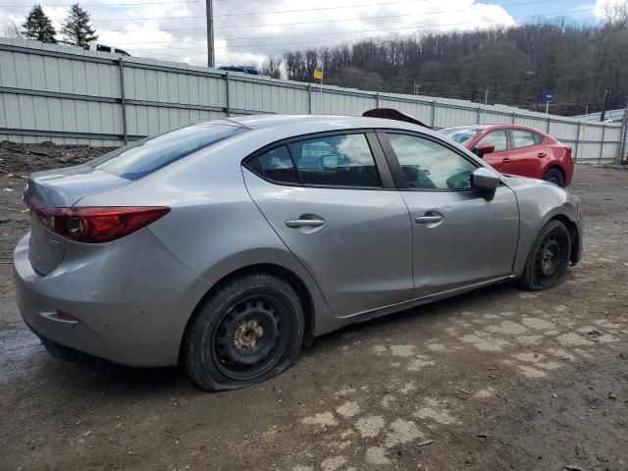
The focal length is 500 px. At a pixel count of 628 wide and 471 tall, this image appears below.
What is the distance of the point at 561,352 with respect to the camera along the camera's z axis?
319cm

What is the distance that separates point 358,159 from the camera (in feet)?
10.5

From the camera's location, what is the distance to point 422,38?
64.6 m

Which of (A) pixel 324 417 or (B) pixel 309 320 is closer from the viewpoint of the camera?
(A) pixel 324 417

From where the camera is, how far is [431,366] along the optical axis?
300 centimetres

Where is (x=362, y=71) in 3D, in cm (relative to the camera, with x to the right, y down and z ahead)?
(564, -1909, 5750)

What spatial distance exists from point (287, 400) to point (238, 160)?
4.34 feet

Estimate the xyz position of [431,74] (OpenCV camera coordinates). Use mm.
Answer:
(14012, -19288, 59156)

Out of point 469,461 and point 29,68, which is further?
point 29,68

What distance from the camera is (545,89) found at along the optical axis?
66.9 m

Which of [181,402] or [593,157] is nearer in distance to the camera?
[181,402]

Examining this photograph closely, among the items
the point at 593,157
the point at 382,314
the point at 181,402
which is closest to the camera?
the point at 181,402

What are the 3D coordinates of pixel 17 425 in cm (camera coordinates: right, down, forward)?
(-146, 93, 243)

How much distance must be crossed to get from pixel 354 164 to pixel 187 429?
5.97ft

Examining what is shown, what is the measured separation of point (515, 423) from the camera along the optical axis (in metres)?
2.41

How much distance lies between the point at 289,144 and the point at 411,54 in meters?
63.7

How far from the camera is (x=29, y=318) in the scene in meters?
2.52

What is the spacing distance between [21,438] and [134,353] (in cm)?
63

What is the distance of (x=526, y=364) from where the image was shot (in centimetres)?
302

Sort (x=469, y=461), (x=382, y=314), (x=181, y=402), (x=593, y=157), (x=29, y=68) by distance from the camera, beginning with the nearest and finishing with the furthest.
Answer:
(x=469, y=461)
(x=181, y=402)
(x=382, y=314)
(x=29, y=68)
(x=593, y=157)

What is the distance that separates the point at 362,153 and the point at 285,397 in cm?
159

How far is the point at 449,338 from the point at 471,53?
65711 millimetres

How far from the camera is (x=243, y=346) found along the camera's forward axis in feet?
9.00
